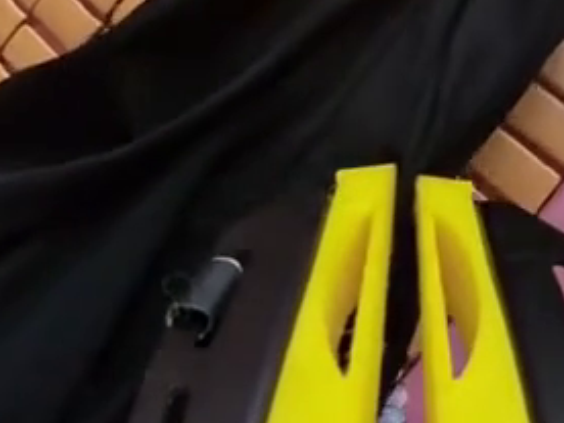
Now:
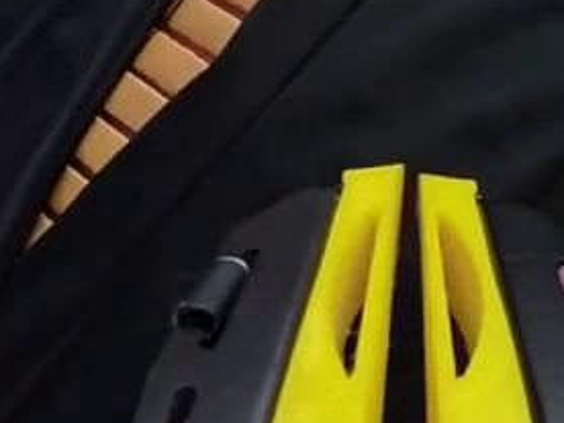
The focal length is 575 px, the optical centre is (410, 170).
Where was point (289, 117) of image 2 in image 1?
[389, 51]
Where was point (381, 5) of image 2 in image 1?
out of view
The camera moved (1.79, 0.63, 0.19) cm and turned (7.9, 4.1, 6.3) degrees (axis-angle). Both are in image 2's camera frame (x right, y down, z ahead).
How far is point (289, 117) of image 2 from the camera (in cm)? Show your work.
In image 1: (389, 51)
Lens distortion: small
Without the rotation = (389, 51) rotated by (-7.9, -4.1, -6.3) degrees = (340, 137)
Shift in x = 340 - 289 = 51 px
Pixels from centre = 340 - 410 = -70 px
Depth = (focal length × move right - pixels from centre × move ahead) / shift = (575 × 1.79 - (-70) × 0.19) / 51 = (1029.25 - (-13.3)) / 51 = 1042.55 / 51 = 20.4 cm
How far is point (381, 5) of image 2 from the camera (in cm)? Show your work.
In image 1: out of view, so can't triangulate
Depth ≈ 20.9 cm
